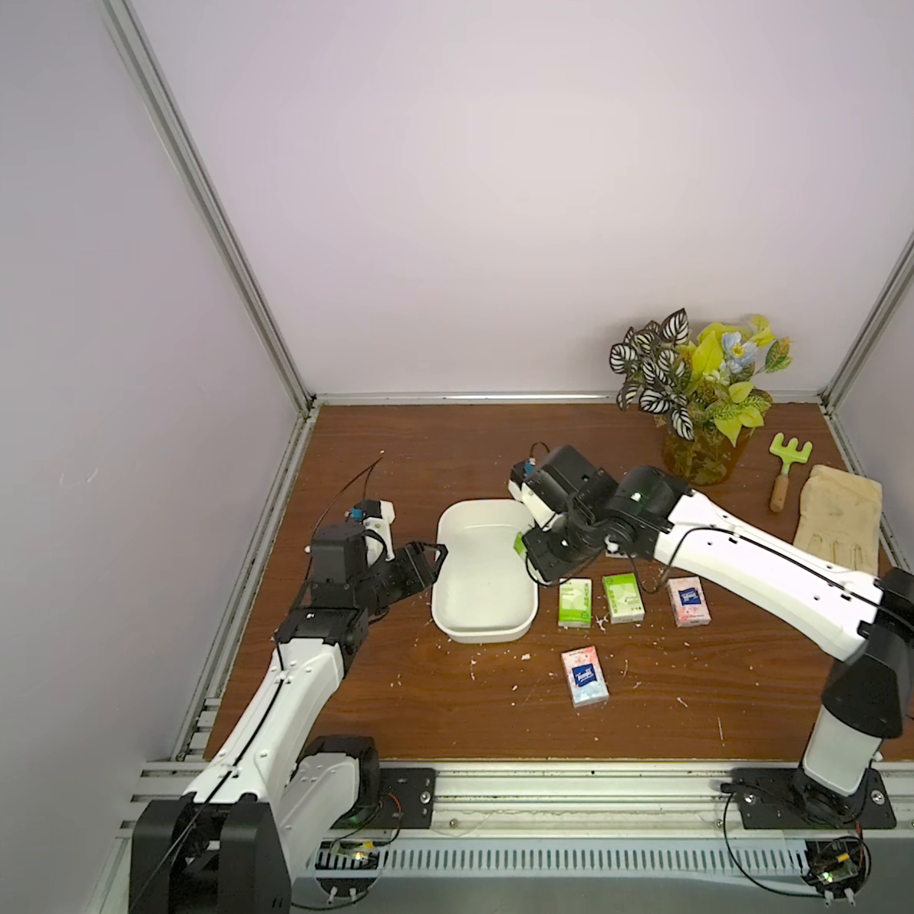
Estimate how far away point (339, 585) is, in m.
0.65
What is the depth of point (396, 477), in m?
1.11
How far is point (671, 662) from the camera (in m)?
0.87
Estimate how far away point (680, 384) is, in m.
0.95
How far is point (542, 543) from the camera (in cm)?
67.2
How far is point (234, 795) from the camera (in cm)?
42.4
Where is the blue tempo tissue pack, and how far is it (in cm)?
(587, 681), 82.5 cm
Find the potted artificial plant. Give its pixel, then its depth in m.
(704, 394), 0.932 m
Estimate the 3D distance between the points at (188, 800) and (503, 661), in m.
0.50
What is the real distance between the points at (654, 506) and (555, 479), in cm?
10.7
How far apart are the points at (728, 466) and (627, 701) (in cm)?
49.6
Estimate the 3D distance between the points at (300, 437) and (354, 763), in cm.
77.5
